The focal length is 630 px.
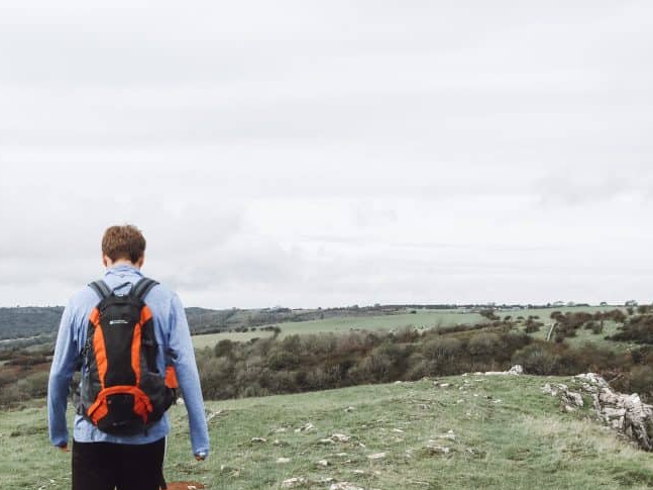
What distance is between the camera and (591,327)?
219 feet

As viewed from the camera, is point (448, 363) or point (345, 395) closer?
point (345, 395)

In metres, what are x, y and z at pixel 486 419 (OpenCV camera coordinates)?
(4.62, 5.07, 17.97)

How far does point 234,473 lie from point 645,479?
7.84 meters

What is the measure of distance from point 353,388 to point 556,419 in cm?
1128

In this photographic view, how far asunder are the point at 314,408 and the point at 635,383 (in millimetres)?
30436

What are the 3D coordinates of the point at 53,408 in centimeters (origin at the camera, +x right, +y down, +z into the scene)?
(-211, 127, 472)

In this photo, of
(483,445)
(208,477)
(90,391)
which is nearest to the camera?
(90,391)

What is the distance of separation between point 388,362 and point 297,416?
122 ft

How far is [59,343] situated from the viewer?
14.7 feet

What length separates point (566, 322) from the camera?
238 feet

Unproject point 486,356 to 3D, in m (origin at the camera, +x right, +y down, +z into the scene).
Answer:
(14.62, 10.26, 57.30)

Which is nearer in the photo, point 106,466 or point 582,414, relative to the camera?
point 106,466

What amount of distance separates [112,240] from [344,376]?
166 feet

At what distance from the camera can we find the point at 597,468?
40.8 feet

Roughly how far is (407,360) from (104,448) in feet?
177

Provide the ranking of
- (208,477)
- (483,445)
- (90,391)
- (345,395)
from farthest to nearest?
(345,395) > (483,445) > (208,477) > (90,391)

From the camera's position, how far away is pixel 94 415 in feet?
13.7

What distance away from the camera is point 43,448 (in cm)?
1538

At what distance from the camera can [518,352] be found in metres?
52.8

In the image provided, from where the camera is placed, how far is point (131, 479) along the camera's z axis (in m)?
4.35

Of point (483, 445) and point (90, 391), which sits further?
point (483, 445)

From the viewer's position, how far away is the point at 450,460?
12280 mm
